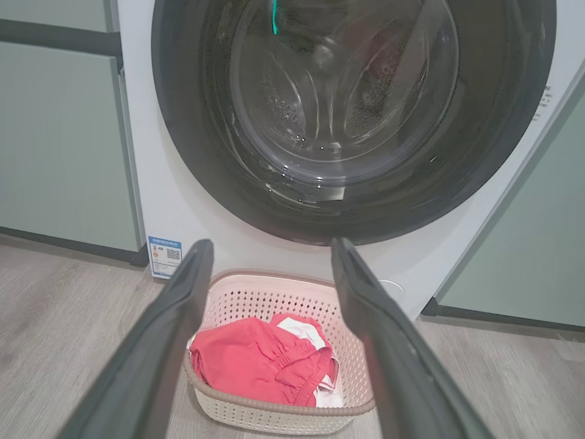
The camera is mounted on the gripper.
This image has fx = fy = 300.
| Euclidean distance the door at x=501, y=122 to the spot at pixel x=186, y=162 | 44.5 centimetres |
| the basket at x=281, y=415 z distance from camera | 40.0 centimetres |
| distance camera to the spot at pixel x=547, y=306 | 66.1 centimetres |
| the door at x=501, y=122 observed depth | 39.7 centimetres |
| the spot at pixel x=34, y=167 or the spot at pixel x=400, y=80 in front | the spot at pixel x=400, y=80 |
